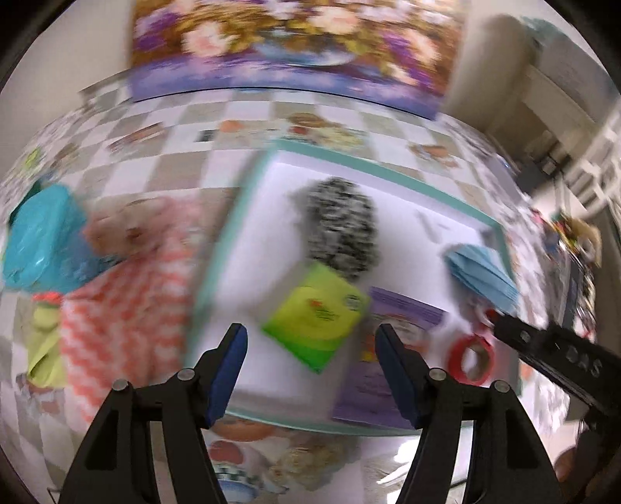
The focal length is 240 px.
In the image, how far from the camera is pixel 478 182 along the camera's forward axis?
0.313 metres

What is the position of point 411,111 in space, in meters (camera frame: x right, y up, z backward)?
(0.191, 0.271, -0.368)

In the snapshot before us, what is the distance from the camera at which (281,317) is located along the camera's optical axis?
0.145 m

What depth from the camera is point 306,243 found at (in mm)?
199

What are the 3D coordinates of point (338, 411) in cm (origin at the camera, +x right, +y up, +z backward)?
(1.9, -10.8, -13.5)

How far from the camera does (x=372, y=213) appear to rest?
191 millimetres

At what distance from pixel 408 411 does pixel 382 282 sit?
0.137m

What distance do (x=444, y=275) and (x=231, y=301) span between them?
0.198 meters

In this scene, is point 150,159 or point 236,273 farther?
point 150,159

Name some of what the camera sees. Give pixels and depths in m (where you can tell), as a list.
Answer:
- fluffy pink zigzag cloth (124,310): 0.138 m
- purple wipes sachet (367,386): 0.137 m
- shiny teal packet (39,244)

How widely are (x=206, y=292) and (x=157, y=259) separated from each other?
2.10 inches

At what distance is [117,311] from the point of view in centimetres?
13.4

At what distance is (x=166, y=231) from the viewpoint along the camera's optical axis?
15.4 centimetres

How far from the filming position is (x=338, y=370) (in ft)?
0.513

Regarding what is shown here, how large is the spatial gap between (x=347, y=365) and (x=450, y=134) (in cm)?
45.4

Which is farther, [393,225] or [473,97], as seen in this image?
[473,97]

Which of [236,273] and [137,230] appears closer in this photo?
[137,230]

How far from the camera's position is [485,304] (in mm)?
178
